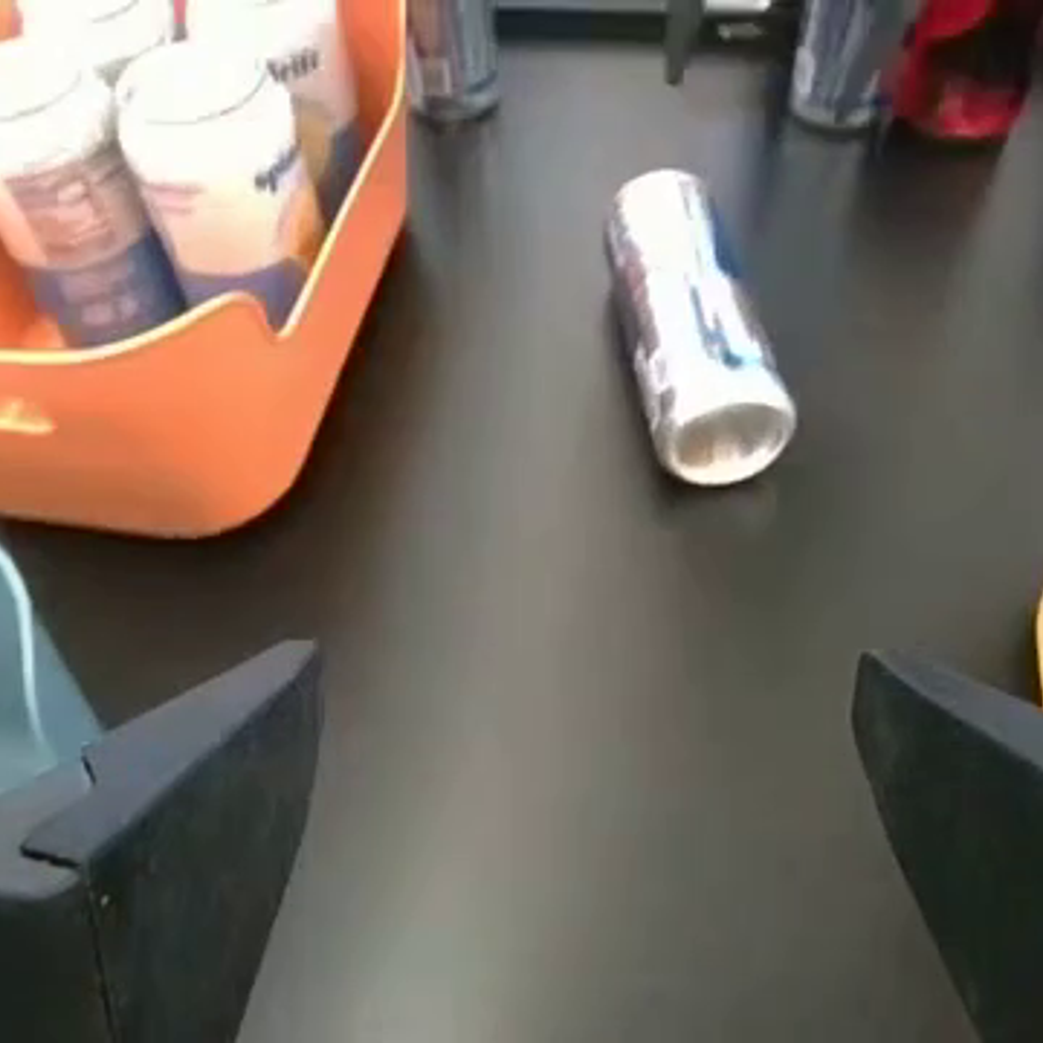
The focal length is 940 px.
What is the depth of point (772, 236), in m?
0.46
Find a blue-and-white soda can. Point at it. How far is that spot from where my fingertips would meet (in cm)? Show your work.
Where the fingertips would meet: at (594, 695), depth ≈ 11.0 cm
Blue-and-white soda can: at (204, 111), depth ≈ 33.4 cm
Forward = object depth - fingertip depth = 33.4 - 11.0 = 22.4 cm
Right of the fingertips ≈ -11.9 cm
Down from the fingertips ≈ -16.9 cm
Distance = sqrt(forward^2 + right^2 + down^2) = sqrt(22.4^2 + (-11.9)^2 + (-16.9)^2) = 30.5 cm
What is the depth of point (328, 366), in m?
0.39
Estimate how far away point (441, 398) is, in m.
0.41
